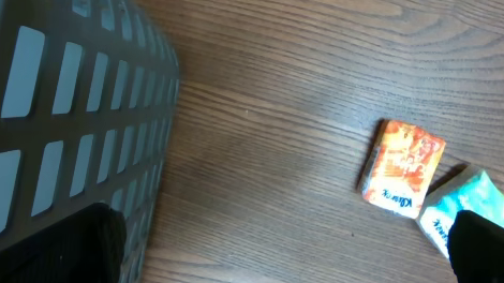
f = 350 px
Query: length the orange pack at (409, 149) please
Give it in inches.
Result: 3.0 in
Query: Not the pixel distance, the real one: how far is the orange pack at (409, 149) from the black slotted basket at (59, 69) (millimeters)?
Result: 269 mm
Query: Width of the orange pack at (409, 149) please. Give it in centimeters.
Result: 5.4 cm
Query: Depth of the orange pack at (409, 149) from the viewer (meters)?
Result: 0.305 m
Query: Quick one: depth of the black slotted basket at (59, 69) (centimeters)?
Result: 11.8 cm
